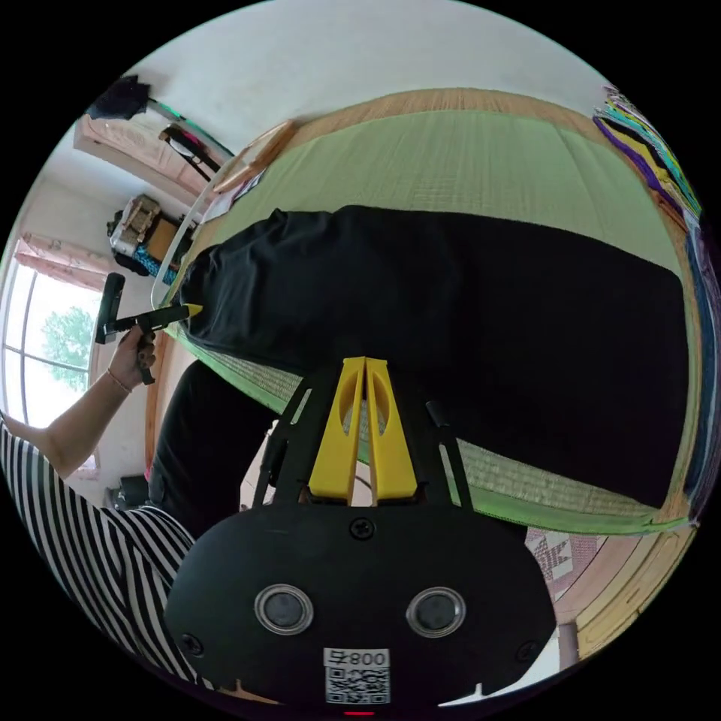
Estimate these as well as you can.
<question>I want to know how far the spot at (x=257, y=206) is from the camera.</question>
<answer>approx. 48.2 cm</answer>
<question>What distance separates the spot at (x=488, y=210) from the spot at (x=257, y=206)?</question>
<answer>approx. 62.0 cm</answer>
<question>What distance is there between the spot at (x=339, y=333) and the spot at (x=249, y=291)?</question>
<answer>approx. 22.4 cm</answer>
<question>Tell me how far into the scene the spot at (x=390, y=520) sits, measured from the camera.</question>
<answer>approx. 4.7 cm</answer>
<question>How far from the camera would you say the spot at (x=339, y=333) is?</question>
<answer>approx. 25.1 cm</answer>
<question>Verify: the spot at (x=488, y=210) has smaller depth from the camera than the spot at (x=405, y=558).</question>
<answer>no</answer>
